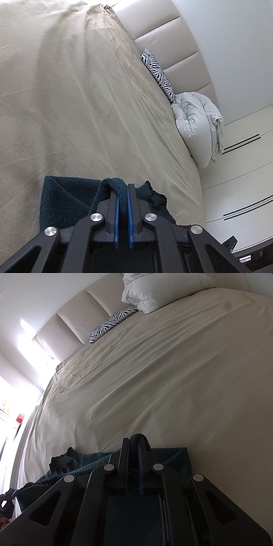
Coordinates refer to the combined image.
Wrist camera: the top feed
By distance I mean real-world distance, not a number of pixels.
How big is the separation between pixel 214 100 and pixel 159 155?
5.814 feet

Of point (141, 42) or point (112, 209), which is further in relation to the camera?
point (141, 42)

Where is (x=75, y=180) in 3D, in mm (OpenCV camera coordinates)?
(-69, 50, 155)

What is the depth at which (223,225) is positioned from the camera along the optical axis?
1435mm

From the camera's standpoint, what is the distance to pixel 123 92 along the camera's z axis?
0.43m

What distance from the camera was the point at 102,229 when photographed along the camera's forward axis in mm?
66

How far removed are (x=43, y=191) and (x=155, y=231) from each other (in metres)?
0.11

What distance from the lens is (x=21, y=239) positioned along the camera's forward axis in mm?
76

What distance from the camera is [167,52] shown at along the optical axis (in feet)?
4.63

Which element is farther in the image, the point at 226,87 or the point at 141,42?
the point at 226,87

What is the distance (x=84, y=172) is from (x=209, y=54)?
193.1cm

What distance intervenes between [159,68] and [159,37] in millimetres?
385

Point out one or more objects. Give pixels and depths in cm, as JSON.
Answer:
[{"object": "garment", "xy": [67, 199], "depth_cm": 13.2}]

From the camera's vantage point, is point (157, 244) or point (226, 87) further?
point (226, 87)

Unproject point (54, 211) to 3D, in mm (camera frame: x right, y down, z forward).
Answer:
(-77, 72, 114)

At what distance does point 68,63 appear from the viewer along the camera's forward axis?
23.8cm

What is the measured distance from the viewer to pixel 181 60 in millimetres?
1476

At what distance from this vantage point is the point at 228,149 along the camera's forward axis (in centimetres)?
205.3
